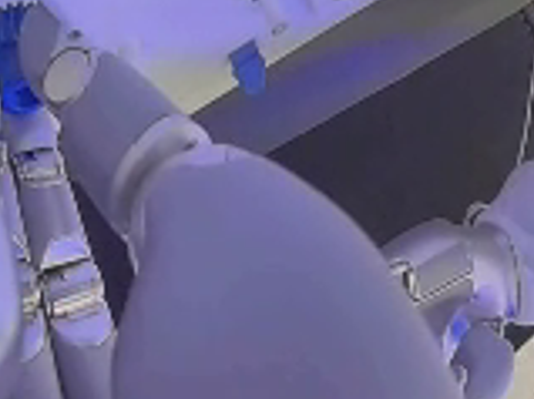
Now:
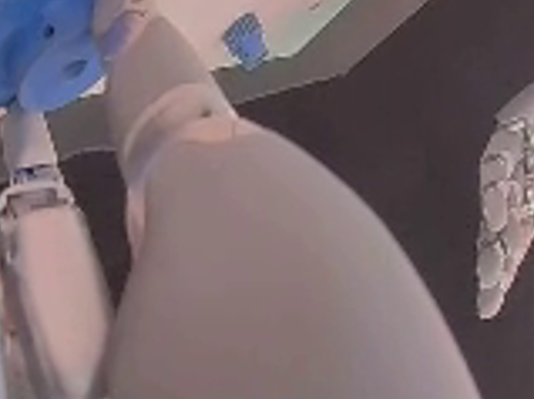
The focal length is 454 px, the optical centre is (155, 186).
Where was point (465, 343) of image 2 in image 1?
out of view
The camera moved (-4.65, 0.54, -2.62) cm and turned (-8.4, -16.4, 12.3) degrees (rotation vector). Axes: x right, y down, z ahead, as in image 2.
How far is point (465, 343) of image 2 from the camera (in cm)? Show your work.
Same point in image 1: out of view, so can't triangulate
Depth: about 89.5 cm
